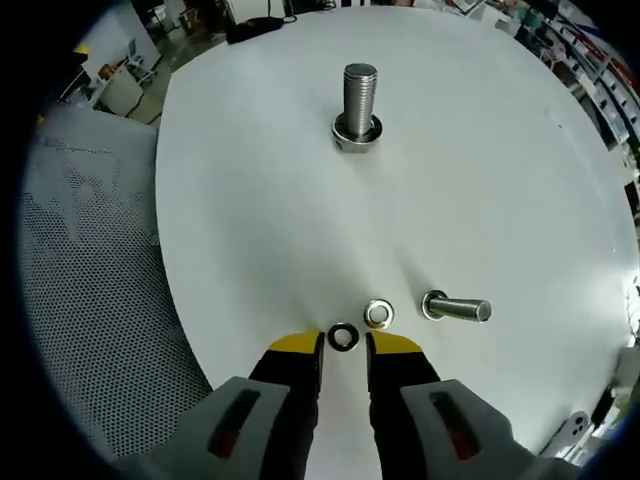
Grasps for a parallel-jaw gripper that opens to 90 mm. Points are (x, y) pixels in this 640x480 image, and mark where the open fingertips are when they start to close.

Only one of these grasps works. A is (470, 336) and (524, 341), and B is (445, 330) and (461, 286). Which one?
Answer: B

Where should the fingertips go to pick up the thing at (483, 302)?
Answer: [[446, 336], [459, 278]]

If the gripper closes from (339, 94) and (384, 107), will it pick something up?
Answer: Yes

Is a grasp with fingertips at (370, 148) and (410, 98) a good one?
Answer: No

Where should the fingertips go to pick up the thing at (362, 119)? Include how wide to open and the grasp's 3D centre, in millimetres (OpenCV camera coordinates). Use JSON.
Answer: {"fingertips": [[306, 110], [408, 115]], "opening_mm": 67, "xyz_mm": [14, -83, 117]}

